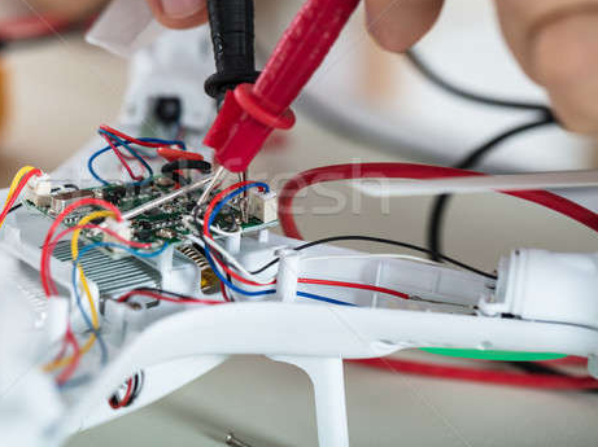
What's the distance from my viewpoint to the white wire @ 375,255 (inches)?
Around 11.1 in.
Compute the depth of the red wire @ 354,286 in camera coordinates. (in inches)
Around 11.0 in.
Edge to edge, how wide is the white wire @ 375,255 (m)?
Around 0.001 m.
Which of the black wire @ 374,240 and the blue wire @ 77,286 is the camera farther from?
The black wire.
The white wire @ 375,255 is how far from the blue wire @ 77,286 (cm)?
Around 8.3 cm.
